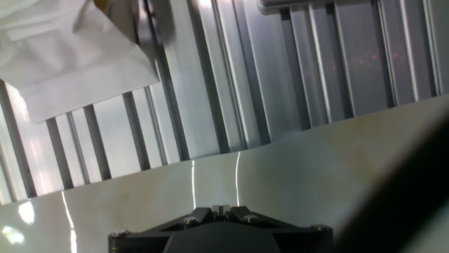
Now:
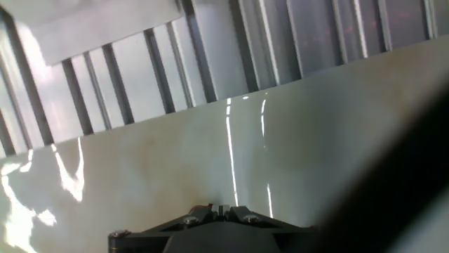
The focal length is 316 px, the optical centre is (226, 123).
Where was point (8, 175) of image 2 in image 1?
out of view
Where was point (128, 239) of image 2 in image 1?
on the gripper
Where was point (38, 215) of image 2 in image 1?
out of view
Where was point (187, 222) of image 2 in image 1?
on the gripper
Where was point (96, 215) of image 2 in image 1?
out of view
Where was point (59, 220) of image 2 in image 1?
out of view
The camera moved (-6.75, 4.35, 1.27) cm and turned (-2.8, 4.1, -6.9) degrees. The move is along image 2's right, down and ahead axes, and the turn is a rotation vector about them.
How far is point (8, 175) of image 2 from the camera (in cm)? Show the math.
Match in image 1: out of view, so can't triangulate
Depth by eye ≈ 30.2 cm
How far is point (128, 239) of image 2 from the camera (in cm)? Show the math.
Match in image 1: it moves with the camera, so can't triangulate
Depth by eye ≈ 11.2 cm
